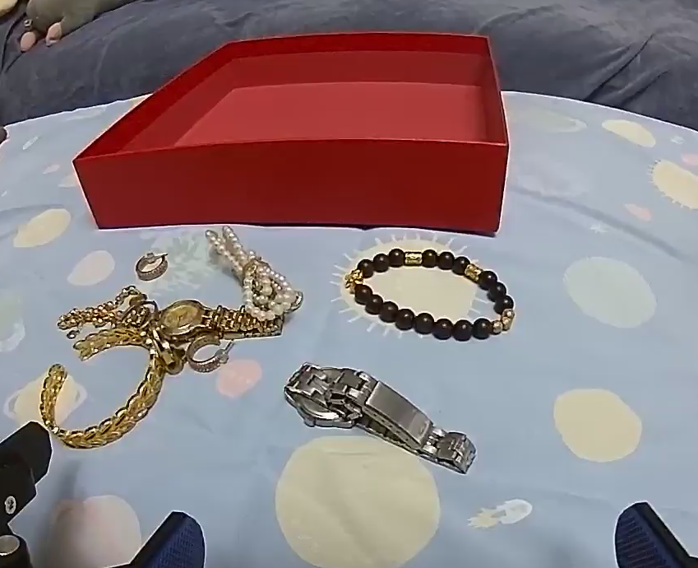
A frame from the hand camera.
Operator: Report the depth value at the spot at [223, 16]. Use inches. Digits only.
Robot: 34.2
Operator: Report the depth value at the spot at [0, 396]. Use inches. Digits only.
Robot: 7.7
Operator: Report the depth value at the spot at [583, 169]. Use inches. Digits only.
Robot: 12.0
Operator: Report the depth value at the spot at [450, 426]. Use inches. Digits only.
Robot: 6.7
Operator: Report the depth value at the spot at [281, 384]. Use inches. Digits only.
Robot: 7.5
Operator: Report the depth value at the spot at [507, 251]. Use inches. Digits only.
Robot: 9.6
